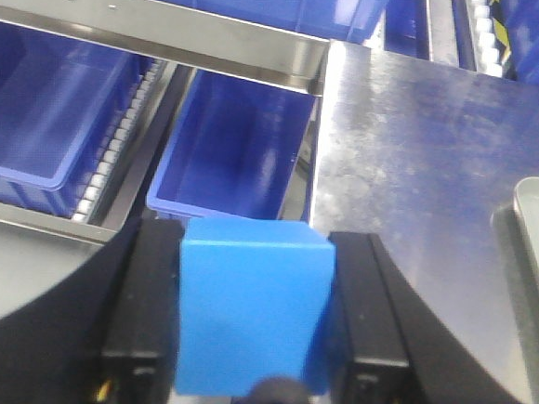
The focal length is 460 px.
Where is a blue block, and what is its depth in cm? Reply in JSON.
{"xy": [254, 306], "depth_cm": 9.9}
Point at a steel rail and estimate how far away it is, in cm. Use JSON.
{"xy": [145, 23], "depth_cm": 53.7}
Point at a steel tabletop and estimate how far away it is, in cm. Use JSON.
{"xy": [414, 144], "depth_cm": 43.4}
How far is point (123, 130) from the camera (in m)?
1.078
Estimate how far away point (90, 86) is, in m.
1.149
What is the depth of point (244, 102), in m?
1.231
